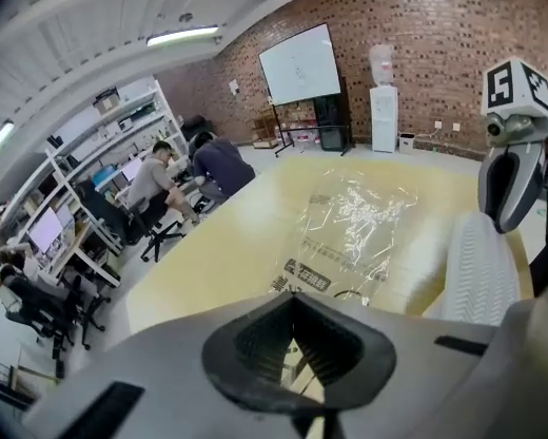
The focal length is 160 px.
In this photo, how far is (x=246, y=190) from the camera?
0.41m

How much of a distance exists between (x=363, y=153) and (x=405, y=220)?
7.345 feet

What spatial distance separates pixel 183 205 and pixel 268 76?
7.292ft

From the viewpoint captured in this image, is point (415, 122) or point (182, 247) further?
point (415, 122)

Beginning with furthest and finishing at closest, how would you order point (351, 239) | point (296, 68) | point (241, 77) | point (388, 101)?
point (241, 77) → point (296, 68) → point (388, 101) → point (351, 239)

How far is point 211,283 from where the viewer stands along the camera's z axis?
232 mm

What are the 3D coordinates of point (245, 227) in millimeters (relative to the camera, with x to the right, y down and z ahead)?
(-56, 15, 304)

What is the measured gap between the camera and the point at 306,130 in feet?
7.70

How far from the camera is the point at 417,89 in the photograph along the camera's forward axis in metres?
1.13

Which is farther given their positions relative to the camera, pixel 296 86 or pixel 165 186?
pixel 296 86

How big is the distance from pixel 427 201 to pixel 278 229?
26.7cm

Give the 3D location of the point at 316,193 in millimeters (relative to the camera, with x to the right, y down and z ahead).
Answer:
(86, -53, 309)

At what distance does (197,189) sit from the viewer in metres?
2.68

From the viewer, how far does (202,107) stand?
4.11 metres

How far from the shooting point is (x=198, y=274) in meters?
0.25

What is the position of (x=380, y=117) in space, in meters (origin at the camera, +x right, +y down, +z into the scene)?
(1.310, -1.283, 1.505)

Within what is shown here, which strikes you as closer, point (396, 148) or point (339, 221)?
point (339, 221)

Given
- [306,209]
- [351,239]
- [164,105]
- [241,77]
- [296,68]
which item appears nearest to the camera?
[351,239]

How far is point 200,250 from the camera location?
0.969 feet

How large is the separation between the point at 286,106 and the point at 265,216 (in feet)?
8.71

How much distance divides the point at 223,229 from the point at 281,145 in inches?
123.86

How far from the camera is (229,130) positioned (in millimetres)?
4133

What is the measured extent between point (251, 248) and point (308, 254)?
10.3 cm
